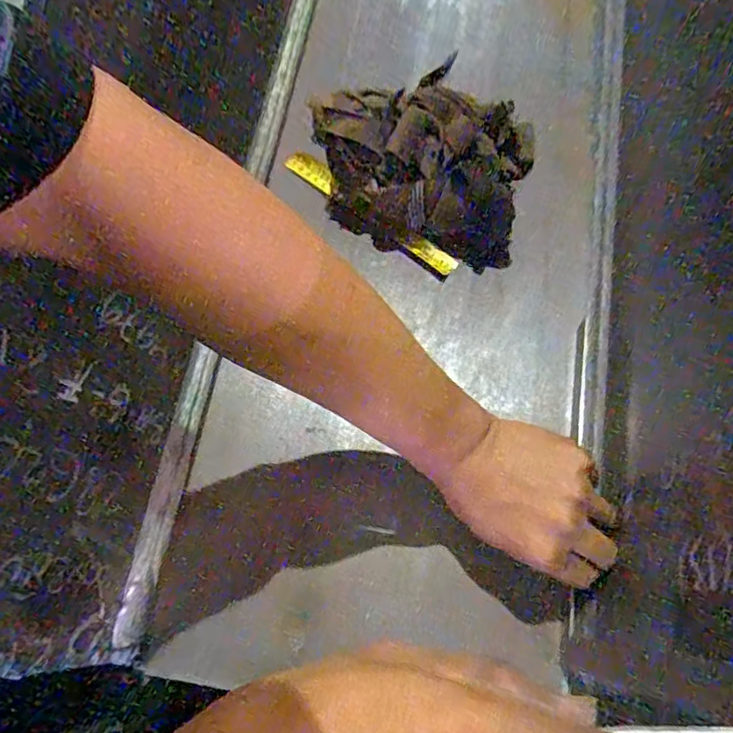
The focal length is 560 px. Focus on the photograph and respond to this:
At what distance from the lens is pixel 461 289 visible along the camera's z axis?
0.489 m

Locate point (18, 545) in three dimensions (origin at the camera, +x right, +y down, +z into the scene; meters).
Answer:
(-0.189, 0.099, 0.300)

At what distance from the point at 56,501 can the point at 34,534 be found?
22 mm

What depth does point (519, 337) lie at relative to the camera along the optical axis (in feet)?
1.543

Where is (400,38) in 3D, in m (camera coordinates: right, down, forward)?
(0.037, -0.330, 0.613)

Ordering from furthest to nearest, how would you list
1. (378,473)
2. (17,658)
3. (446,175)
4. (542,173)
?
(542,173), (446,175), (378,473), (17,658)

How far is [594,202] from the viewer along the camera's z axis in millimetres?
501

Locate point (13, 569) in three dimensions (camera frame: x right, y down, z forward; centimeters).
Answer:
(-19.0, 11.1, 29.6)

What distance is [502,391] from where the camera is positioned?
455 mm

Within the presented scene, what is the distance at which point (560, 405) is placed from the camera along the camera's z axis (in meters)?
0.440

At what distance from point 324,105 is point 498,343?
235mm

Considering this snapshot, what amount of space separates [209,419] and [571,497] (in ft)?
0.959

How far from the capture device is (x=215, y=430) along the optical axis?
46.1 cm

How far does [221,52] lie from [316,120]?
16.3cm

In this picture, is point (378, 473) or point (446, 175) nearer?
point (378, 473)

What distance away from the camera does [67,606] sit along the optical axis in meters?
0.341

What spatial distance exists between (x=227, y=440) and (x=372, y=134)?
273mm

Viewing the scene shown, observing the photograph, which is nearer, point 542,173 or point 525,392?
point 525,392

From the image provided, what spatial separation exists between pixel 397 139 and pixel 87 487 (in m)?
0.348

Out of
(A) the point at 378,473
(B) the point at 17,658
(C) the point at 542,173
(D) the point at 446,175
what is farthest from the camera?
(C) the point at 542,173

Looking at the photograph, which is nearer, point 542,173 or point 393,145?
point 393,145

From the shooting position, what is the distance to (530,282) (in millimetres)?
484

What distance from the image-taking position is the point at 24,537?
0.304 m
